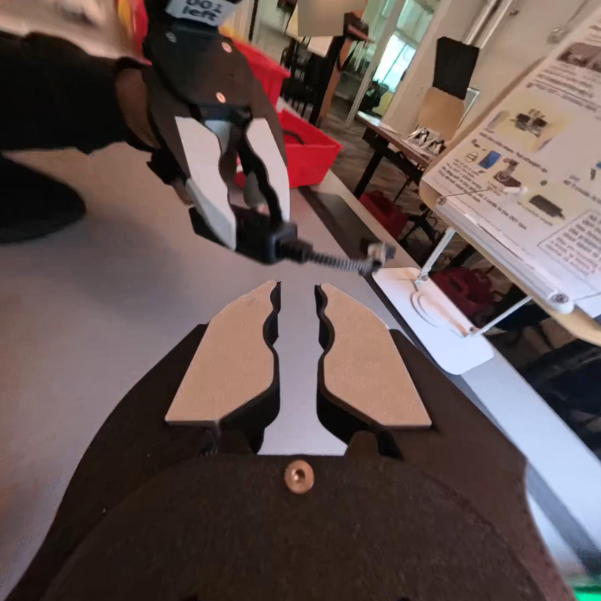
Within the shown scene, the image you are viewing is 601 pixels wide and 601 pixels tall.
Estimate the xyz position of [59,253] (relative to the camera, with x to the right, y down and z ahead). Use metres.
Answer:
(-0.263, -0.052, 0.275)

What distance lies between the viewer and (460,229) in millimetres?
368

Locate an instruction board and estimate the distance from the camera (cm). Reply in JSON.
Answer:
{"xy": [520, 162], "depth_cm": 33.3}

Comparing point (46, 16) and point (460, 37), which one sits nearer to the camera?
point (46, 16)

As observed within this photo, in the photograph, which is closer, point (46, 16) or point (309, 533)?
point (309, 533)

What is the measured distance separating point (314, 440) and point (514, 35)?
5.751 meters

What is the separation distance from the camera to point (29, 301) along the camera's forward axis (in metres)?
0.232

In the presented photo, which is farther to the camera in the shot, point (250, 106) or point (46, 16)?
point (46, 16)

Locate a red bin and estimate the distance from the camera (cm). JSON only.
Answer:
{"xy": [309, 156], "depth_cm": 55.2}

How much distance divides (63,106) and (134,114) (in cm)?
6.6

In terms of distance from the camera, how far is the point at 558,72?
320 mm

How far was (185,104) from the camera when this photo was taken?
0.578 ft

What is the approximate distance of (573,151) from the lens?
301 millimetres

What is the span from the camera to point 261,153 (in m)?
0.205

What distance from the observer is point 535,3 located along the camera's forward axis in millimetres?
3261

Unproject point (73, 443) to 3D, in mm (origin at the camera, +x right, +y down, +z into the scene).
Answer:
(-163, 103, 181)

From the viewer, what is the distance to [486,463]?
0.055m

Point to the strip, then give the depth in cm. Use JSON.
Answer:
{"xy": [276, 243], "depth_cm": 18.8}

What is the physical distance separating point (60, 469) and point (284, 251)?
0.214 m

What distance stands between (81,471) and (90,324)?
0.784 ft
